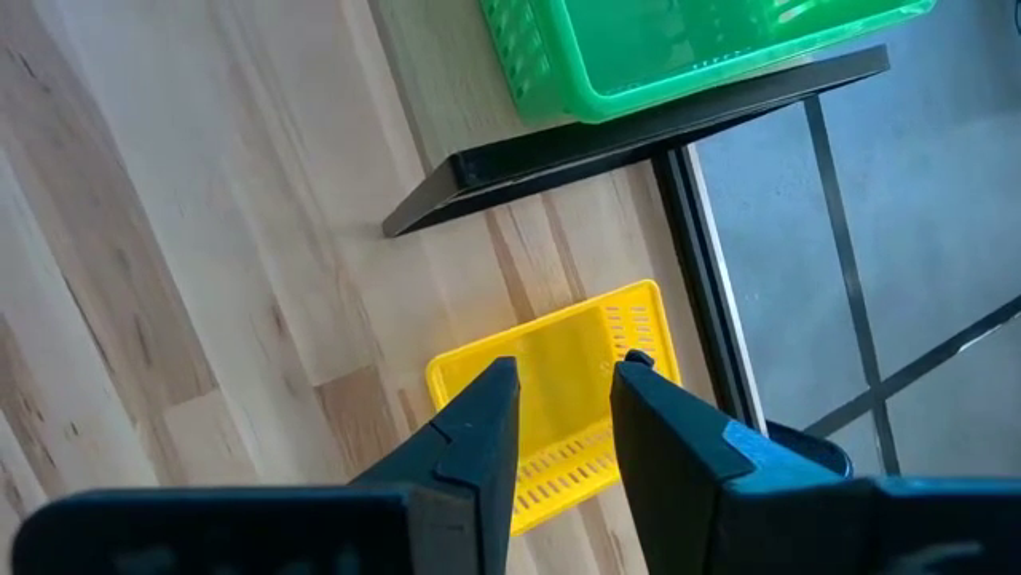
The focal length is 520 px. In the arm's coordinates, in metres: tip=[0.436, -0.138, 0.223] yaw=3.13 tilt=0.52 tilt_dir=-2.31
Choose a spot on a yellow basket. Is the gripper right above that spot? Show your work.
Yellow basket: pixel (568, 345)
Spot straight below the gripper: (406, 323)
Offset right in the picture ≈ 0.113 m
Offset up in the picture ≈ -0.017 m
Picture right, in the arm's axes = (cos(yaw), sin(yaw)) = (cos(3.13), sin(3.13)) = (-1.000, 0.012)
Picture up, in the arm's axes = (-sin(yaw), cos(yaw)) = (-0.012, -1.000)
Move = offset right × picture right + offset up × picture up = 0.113 × (-1.000, 0.012) + (-0.017) × (-0.012, -1.000) = (-0.113, 0.018) m
New position = tip + move = (0.436, -0.138) + (-0.113, 0.018) = (0.323, -0.120) m
Length of the move = √((-0.113)² + 0.018²) = 0.114 m
Lined up (within 0.02 m)? 0.114 ≥ 0.02, so no
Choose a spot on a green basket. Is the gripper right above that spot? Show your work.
Green basket: pixel (689, 50)
Spot straight below the gripper: (406, 323)
Offset right in the picture ≈ 0.110 m
Offset up in the picture ≈ 0.134 m
Picture right, in the arm's axes = (cos(yaw), sin(yaw)) = (cos(3.13), sin(3.13)) = (-1.000, 0.012)
Picture up, in the arm's axes = (-sin(yaw), cos(yaw)) = (-0.012, -1.000)
Move = offset right × picture right + offset up × picture up = 0.110 × (-1.000, 0.012) + 0.134 × (-0.012, -1.000) = (-0.112, -0.133) m
New position = tip + move = (0.436, -0.138) + (-0.112, -0.133) = (0.324, -0.271) m
Length of the move = √((-0.112)² + (-0.133)²) = 0.174 m
Lined up (within 0.02 m)? 0.174 ≥ 0.02, so no
